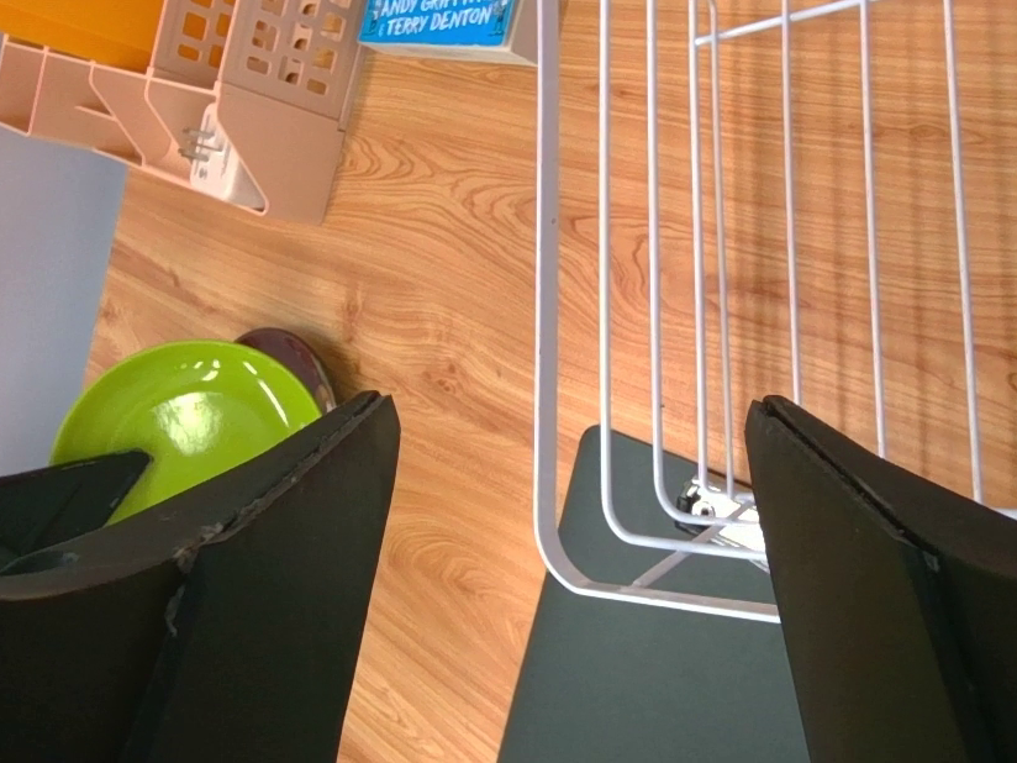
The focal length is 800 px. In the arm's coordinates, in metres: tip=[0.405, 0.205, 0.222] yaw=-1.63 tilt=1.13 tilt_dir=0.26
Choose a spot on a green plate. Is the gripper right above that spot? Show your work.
Green plate: at (198, 403)
Going straight down, the gripper lands at: (856, 421)
Error right in the picture ≈ -0.380 m
Error up in the picture ≈ 0.016 m
Picture right, in the arm's axes = (cos(yaw), sin(yaw)) = (cos(-1.63), sin(-1.63)) = (-0.059, -0.998)
Picture up, in the arm's axes = (-sin(yaw), cos(yaw)) = (0.998, -0.059)
Move = error right × picture right + error up × picture up = -0.380 × (-0.059, -0.998) + 0.016 × (0.998, -0.059) = (0.038, 0.378) m
New position = tip + move = (0.405, 0.205) + (0.038, 0.378) = (0.443, 0.583) m
Length of the move = √(0.038² + 0.378²) = 0.380 m
Lined up (within 0.02 m)? 0.380 ≥ 0.02, so no
